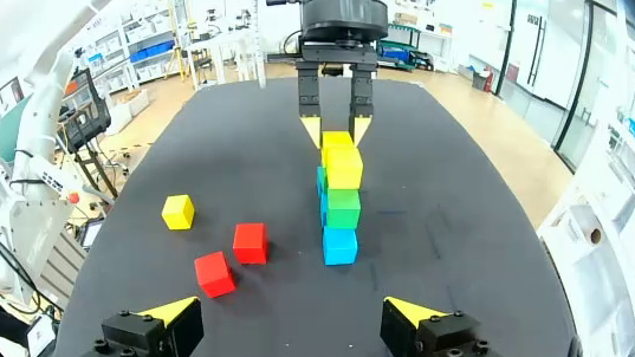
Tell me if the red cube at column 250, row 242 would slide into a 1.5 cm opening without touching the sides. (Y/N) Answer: N
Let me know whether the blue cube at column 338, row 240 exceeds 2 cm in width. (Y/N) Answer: Y
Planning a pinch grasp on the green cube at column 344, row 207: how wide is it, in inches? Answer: 1.2 in
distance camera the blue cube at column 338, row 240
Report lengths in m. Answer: 0.238 m
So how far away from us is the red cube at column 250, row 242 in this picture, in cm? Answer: 24.0 cm
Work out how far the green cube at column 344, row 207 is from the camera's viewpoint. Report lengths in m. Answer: 0.228 m
